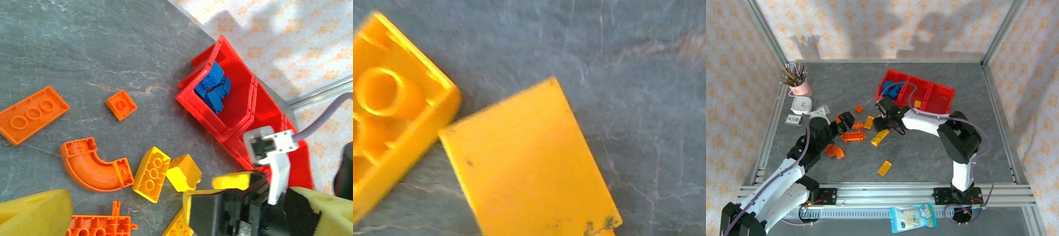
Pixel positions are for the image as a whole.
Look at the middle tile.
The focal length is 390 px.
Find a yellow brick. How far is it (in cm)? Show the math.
Pixel: (533, 174)
Edge pixels: (473, 212), (593, 157)
Span in pixels = √((593 − 473)² + (212 − 157)²) = 132 px
Real span ≈ 3.1 cm
Distance = focal length × real span ÷ span in pixels = 390 × 3.1 ÷ 132 = 9.2 cm
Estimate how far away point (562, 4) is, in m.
0.126
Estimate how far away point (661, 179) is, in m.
0.120
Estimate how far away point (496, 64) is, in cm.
12.7
